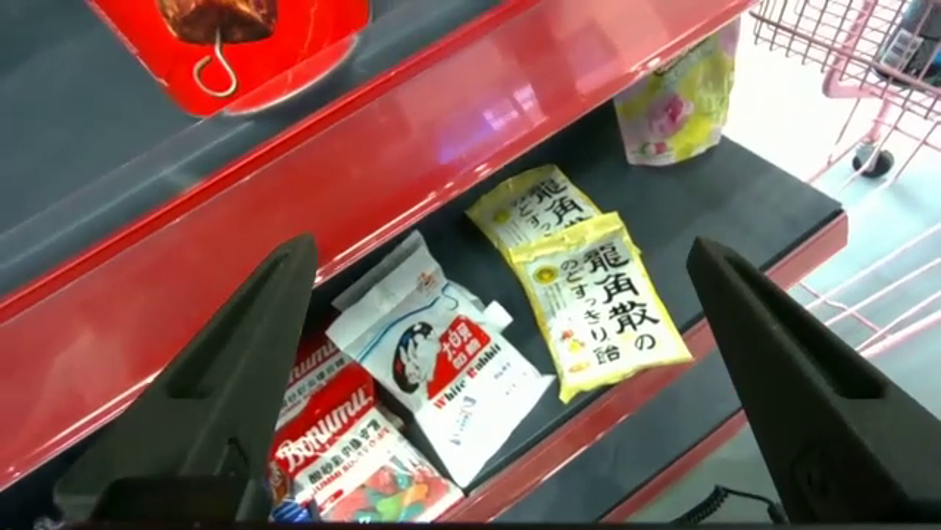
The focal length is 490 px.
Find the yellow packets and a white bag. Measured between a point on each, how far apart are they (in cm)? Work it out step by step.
Yellow packets: at (596, 295), depth ≈ 52.0 cm
White bag: at (441, 368), depth ≈ 50.0 cm
Difference across the image ≈ 18.0 cm
Depth difference = 52.0 − 50.0 = 2.0 cm
Distance = √(difference across the image² + depth difference²) = √(18.0² + 2.0²) = 18.1 cm
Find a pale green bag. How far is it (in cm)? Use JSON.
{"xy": [677, 96], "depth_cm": 56.5}
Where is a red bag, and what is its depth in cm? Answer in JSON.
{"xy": [331, 449], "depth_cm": 48.0}
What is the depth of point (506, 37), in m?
0.142
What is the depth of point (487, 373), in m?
0.493
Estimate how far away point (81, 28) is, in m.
0.216
